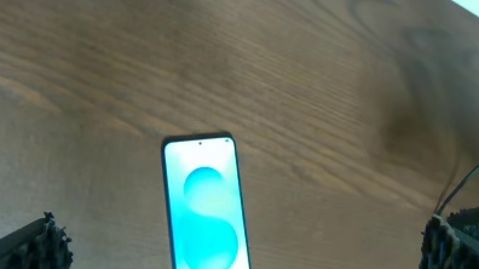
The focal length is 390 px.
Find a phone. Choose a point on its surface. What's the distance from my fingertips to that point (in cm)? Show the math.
Where the fingertips would meet: at (244, 246), depth ≈ 9.5 cm
Phone: at (203, 196), depth ≈ 37.3 cm
Ahead = object depth - fingertip depth = 37.3 - 9.5 = 27.8 cm
Right of the fingertips ≈ -4.2 cm
Down from the fingertips ≈ 5.1 cm
Straight-line distance = √(ahead² + right² + down²) = √(27.8² + (-4.2)² + 5.1²) = 28.6 cm
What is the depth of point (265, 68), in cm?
44.5
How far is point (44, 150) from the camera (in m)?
0.326
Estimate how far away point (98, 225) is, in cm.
33.4
